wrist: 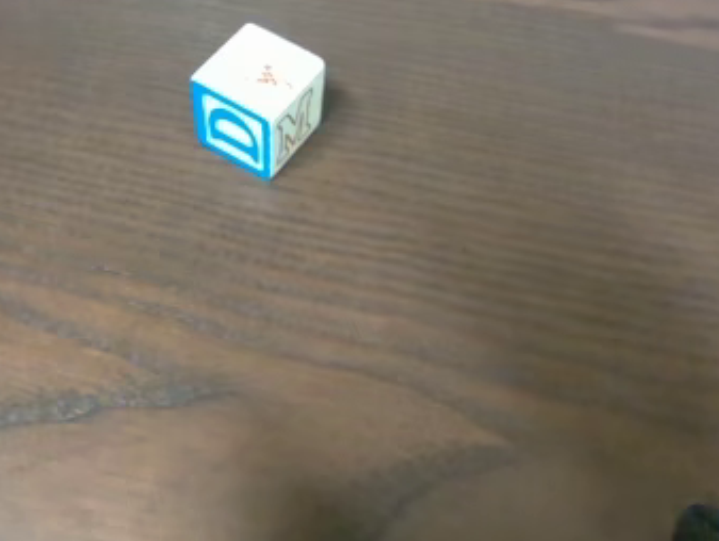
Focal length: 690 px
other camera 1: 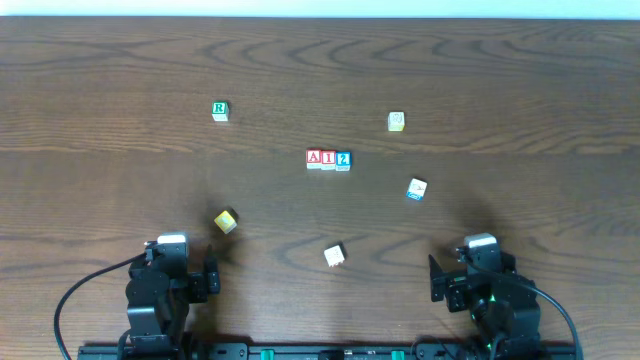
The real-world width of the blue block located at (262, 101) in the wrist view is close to 4.2 cm.
